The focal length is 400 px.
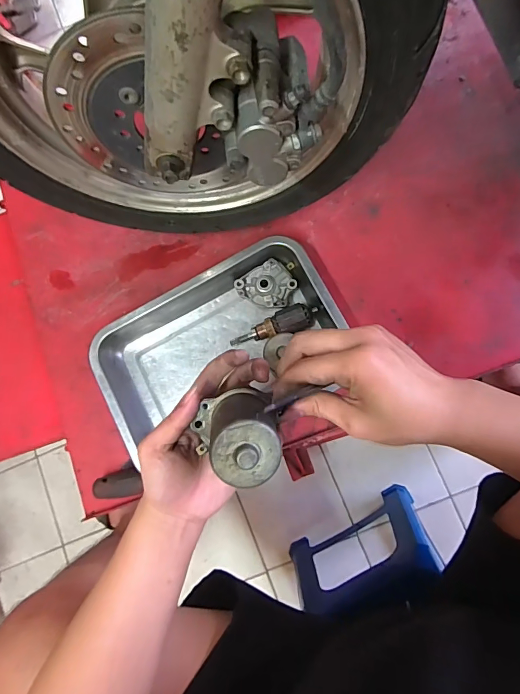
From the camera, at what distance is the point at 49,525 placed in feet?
3.009

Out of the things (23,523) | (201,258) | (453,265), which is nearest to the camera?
(453,265)

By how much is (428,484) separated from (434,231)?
52.4 cm

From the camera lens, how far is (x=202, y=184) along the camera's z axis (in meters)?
0.412

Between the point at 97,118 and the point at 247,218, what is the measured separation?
0.223m

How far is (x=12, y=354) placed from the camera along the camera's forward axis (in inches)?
24.08

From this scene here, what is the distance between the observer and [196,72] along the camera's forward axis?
9.57 inches

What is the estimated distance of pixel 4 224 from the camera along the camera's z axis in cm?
62.4

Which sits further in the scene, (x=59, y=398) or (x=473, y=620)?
(x=59, y=398)

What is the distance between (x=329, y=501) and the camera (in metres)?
0.821

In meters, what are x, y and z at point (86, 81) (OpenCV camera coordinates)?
(-0.127, -0.196, 0.291)

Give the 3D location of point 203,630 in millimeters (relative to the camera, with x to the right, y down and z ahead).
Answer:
(-60, 307, 450)

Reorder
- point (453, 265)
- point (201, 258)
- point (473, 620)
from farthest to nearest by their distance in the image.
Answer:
point (201, 258) → point (453, 265) → point (473, 620)

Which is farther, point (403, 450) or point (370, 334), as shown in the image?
point (403, 450)

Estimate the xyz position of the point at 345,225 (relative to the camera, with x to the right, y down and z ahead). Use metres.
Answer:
(0.120, -0.168, 0.542)

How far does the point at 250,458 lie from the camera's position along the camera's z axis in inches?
10.48

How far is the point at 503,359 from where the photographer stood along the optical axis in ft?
1.628

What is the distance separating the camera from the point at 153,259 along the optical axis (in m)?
0.577

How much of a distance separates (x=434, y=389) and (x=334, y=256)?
1.002 ft

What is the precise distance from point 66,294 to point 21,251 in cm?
11.0

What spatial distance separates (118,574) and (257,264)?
1.212 feet

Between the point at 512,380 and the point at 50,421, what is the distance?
0.741 m

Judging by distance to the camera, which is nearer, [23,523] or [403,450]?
[403,450]
